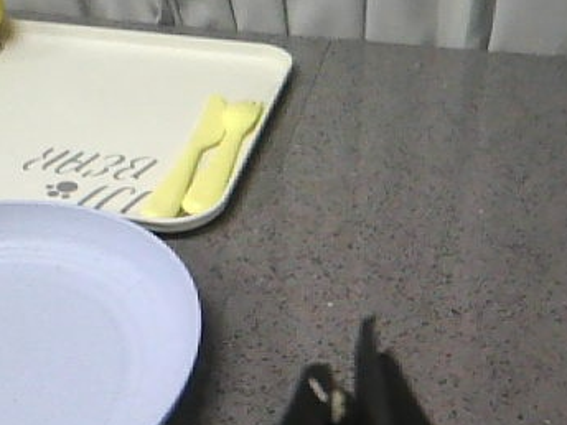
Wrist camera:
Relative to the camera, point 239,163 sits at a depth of 0.537 m.
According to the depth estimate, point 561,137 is 0.586 m from the camera.
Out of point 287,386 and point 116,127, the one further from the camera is point 116,127.
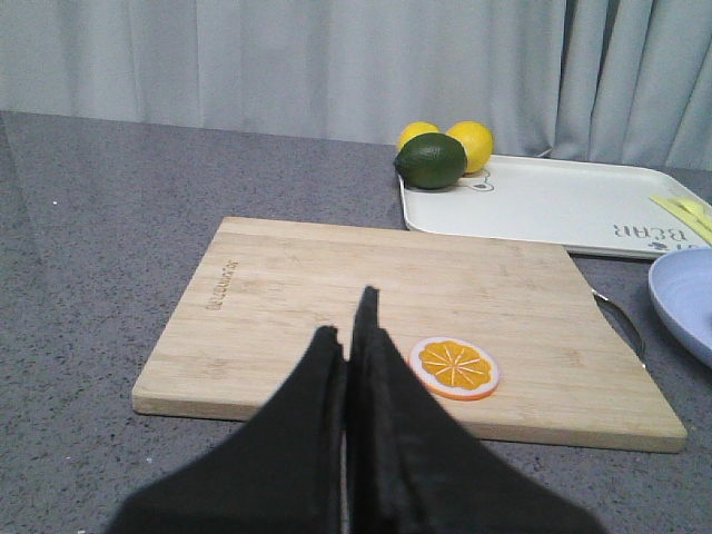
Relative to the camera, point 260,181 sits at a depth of 0.658 m.
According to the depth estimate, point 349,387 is 0.119 m from the camera.
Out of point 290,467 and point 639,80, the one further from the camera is point 639,80.
